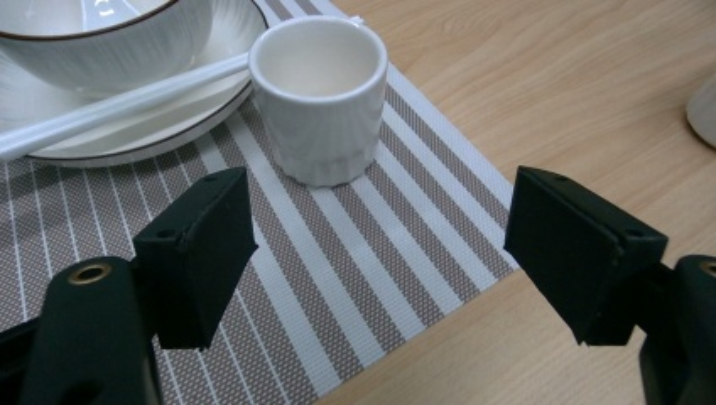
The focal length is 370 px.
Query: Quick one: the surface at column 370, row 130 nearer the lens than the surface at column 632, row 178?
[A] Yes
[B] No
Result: A
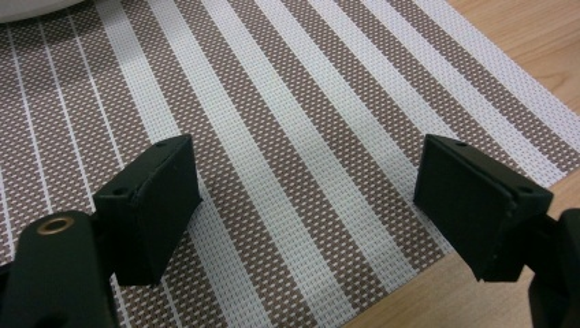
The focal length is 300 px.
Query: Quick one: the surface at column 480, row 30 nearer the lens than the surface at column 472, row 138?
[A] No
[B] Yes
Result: A
